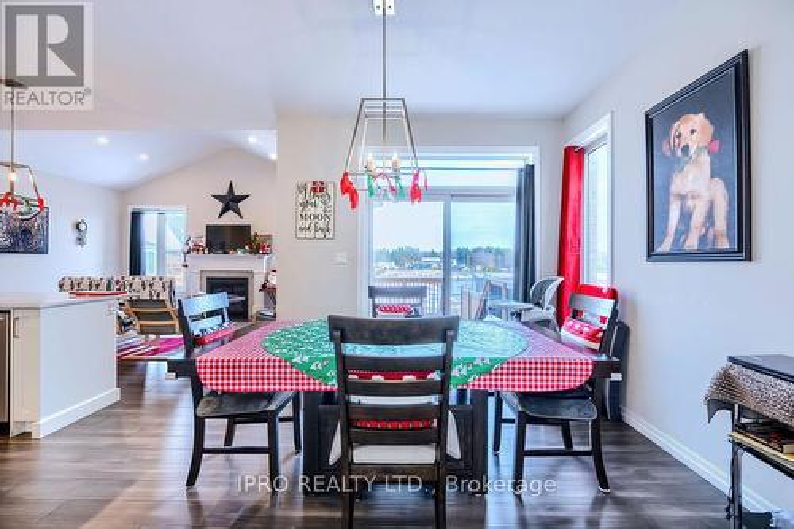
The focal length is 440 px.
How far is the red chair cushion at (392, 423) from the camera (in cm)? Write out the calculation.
Opposite edges: (348, 375), (436, 375)
True span ≈ 31.9 cm
Span in the image = 436 - 348 = 88 px
Distance from the camera = focal length * true span / span in the image = 440 * 31.9 / 88 = 159.5 cm
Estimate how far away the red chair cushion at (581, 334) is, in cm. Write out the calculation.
Opposite edges: (560, 327), (601, 341)
True span ≈ 24.8 cm
Span in the image = sqrt((601 - 560)^2 + (341 - 327)^2) = 43 px
Distance from the camera = focal length * true span / span in the image = 440 * 24.8 / 43 = 253.8 cm
